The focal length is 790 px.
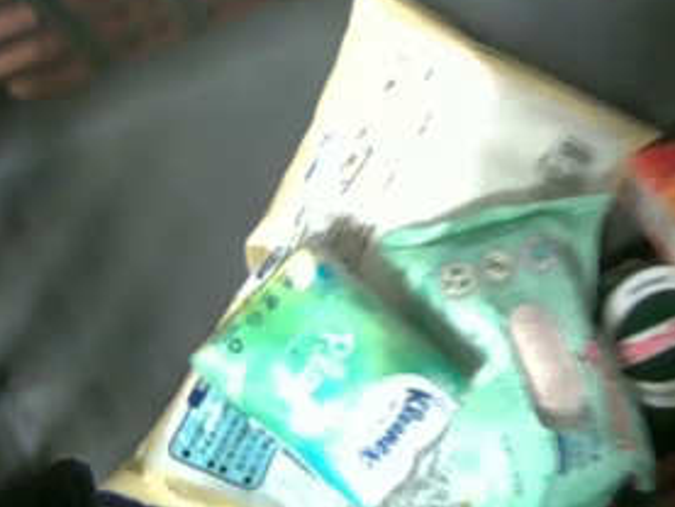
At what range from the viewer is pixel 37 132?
0.320 metres

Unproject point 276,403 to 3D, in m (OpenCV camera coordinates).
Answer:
(-0.018, 0.046, 0.253)

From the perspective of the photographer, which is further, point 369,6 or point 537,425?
point 369,6

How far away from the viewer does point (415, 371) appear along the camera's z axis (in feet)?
0.831

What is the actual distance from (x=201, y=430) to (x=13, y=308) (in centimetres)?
9.6

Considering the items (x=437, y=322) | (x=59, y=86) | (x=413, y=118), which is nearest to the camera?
(x=437, y=322)

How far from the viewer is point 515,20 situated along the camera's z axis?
12.68 inches

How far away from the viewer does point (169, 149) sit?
0.322 metres

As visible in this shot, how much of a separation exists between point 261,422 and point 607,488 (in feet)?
0.399

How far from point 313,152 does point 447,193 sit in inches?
2.08

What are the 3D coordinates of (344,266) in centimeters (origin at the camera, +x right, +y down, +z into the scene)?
(0.3, 0.4, 26.8)

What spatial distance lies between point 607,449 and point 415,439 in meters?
0.073

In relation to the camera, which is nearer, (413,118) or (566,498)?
(566,498)

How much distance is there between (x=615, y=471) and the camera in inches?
10.60

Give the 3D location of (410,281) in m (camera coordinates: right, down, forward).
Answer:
(0.027, 0.010, 0.281)

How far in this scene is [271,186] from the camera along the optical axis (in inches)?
12.69

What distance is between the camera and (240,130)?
12.70 inches

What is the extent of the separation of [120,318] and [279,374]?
0.315ft

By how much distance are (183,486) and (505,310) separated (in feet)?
0.404

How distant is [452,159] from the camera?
293 mm

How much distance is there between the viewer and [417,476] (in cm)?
27.5

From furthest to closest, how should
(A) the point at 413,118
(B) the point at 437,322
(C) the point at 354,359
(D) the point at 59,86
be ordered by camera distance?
1. (D) the point at 59,86
2. (A) the point at 413,118
3. (B) the point at 437,322
4. (C) the point at 354,359

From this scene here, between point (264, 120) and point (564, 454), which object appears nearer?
point (564, 454)
